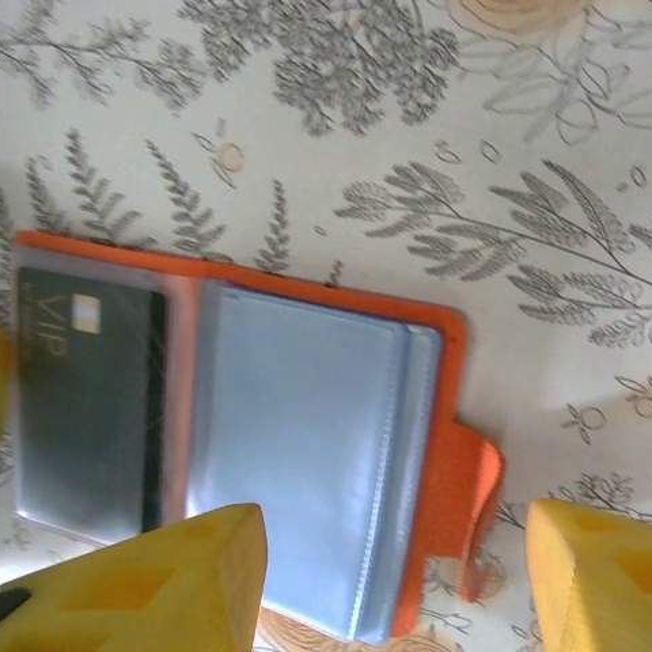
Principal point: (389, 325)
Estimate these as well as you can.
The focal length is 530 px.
Along the camera's axes (x right, y down, z forward), how many cm is the dark VIP card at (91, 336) from the gripper's fingertips in x, in y, and in z? Make each value positive if it lies on that axis's positive side of the fingertips.
(-9.2, -3.2, 6.7)

